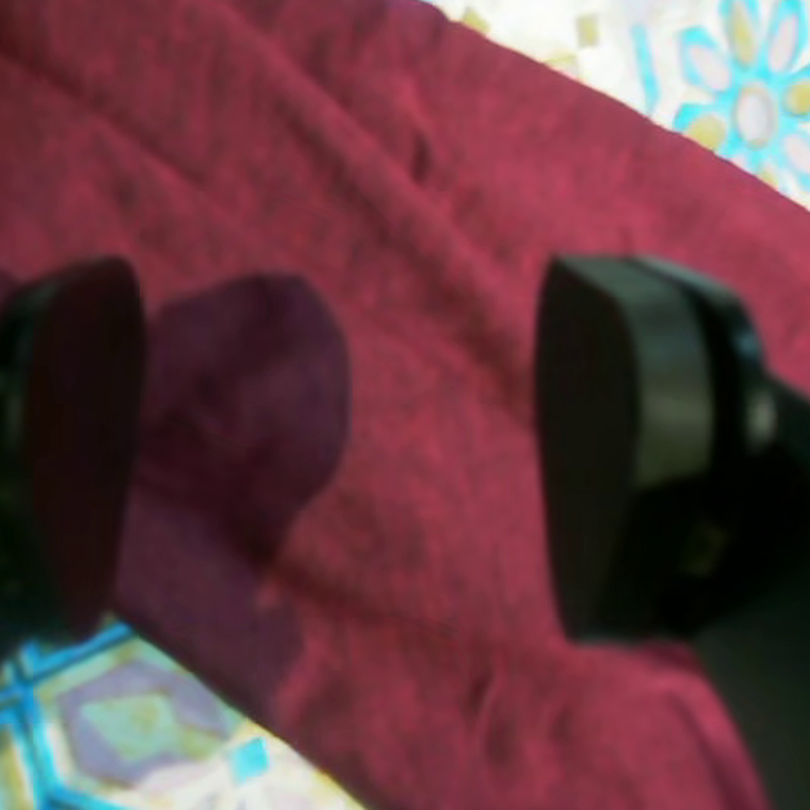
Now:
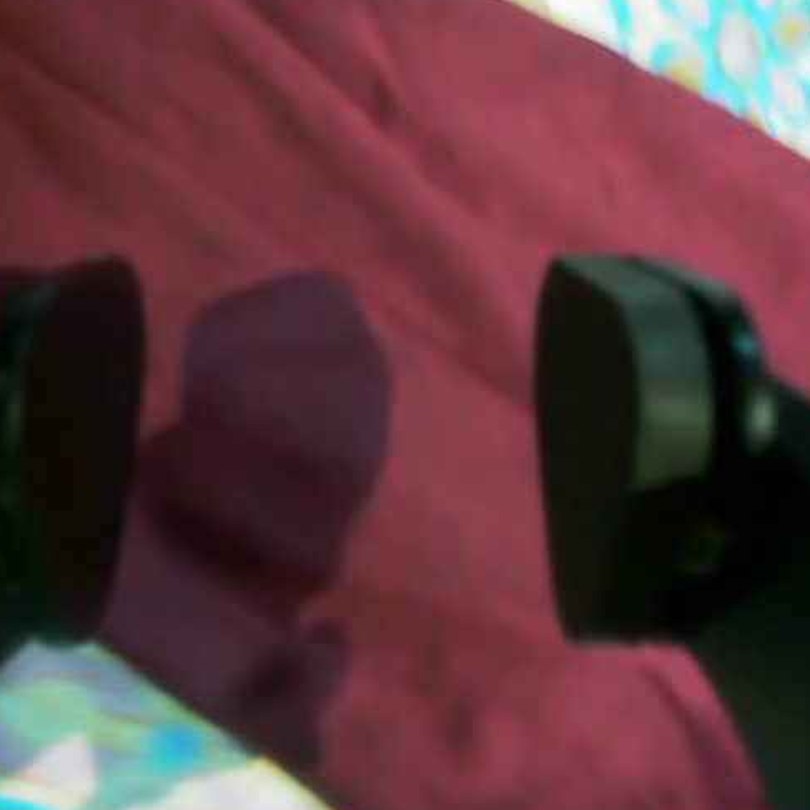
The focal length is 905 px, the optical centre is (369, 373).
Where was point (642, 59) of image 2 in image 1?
[664, 120]
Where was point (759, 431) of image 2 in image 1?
on the gripper
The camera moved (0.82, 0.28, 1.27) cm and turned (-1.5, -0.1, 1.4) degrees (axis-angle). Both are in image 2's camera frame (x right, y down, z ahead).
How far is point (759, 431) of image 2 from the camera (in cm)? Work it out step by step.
Same point in image 1: it moves with the camera, so can't triangulate
Estimated depth ≈ 7.9 cm
